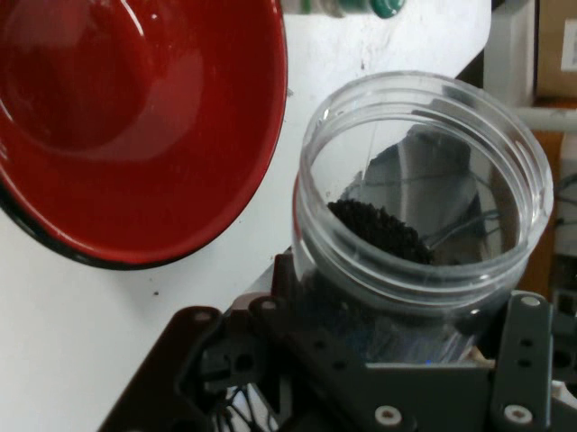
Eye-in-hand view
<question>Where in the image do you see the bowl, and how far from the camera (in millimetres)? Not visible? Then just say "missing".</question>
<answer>(x=135, y=126), 272 millimetres</answer>
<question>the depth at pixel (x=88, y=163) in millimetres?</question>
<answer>It's 250 millimetres away.</answer>
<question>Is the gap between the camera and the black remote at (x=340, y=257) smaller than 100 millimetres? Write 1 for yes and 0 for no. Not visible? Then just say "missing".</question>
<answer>missing</answer>
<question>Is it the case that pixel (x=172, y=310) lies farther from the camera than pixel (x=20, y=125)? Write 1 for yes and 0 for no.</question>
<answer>1</answer>
